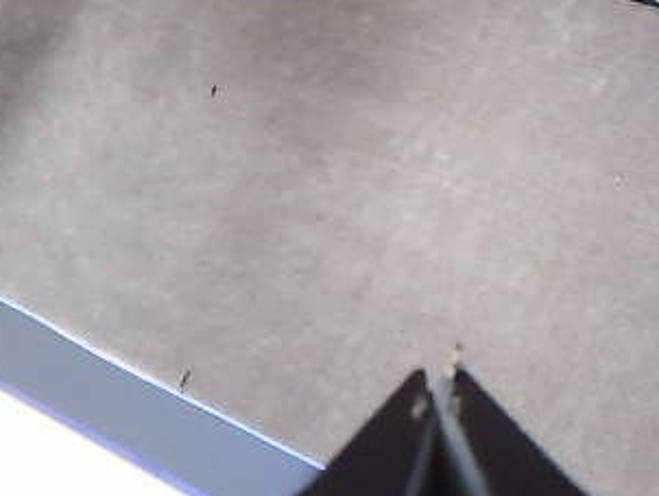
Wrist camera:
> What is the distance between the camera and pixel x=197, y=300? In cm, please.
52.4 cm
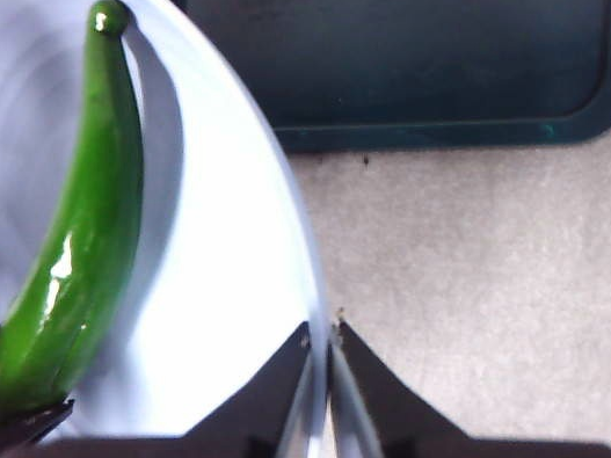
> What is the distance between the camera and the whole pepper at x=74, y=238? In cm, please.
15.7 cm
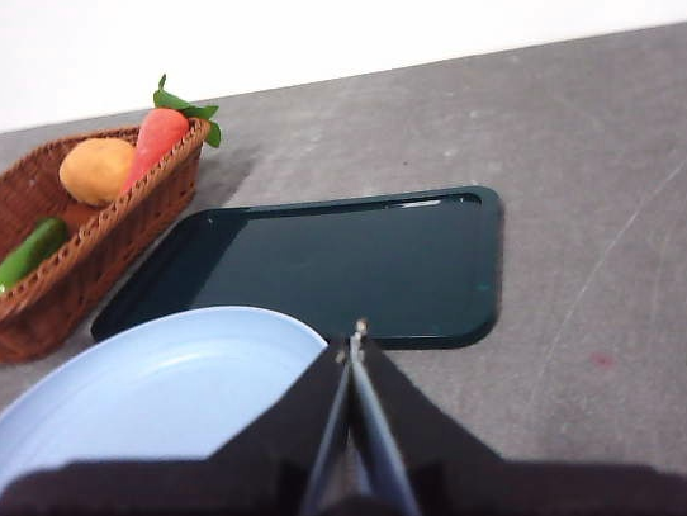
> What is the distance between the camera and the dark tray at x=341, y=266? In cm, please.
38.6 cm
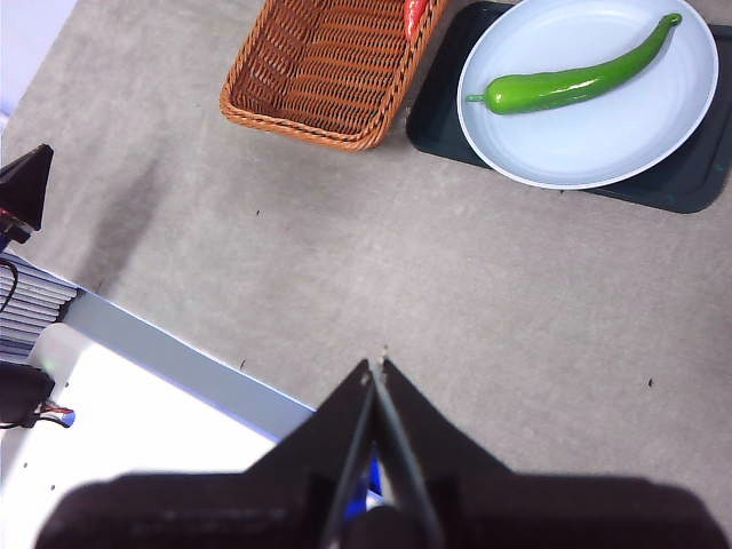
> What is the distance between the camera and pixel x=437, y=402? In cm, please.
42.3 cm
